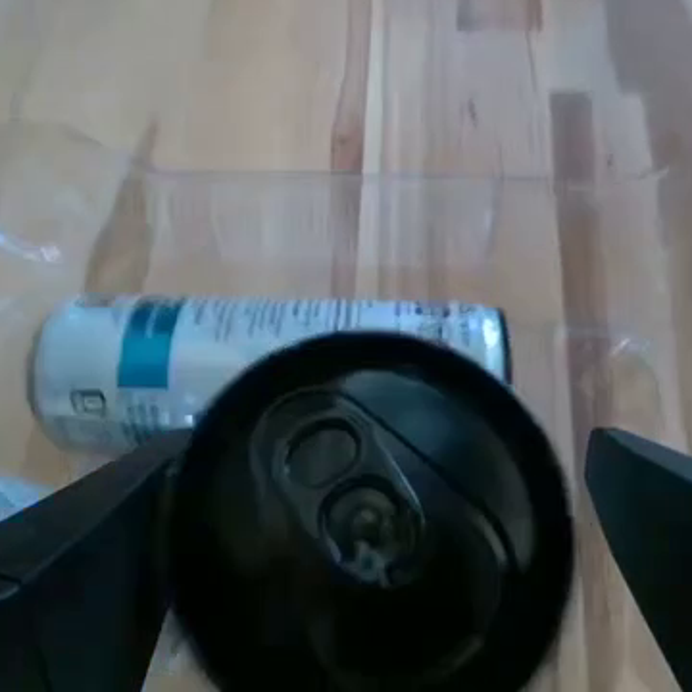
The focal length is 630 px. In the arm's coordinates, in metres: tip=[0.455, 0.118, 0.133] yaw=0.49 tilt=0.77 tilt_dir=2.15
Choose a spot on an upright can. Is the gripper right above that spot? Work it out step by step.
Upright can: pixel (370, 510)
Where the gripper would land: (403, 452)
Offset right in the picture ≈ -0.004 m
Offset up in the picture ≈ -0.015 m
Picture right, in the arm's axes = (cos(yaw), sin(yaw)) = (cos(0.49), sin(0.49)) = (0.882, 0.471)
Picture up, in the arm's axes = (-sin(yaw), cos(yaw)) = (-0.471, 0.882)
Move = offset right × picture right + offset up × picture up = -0.004 × (0.882, 0.471) + (-0.015) × (-0.471, 0.882) = (0.004, -0.015) m
New position = tip + move = (0.455, 0.118) + (0.004, -0.015) = (0.459, 0.103) m
Distance to move = √(0.004² + (-0.015)²) = 0.016 m
Lined up (within 0.02 m)? 0.016 < 0.02, so yes
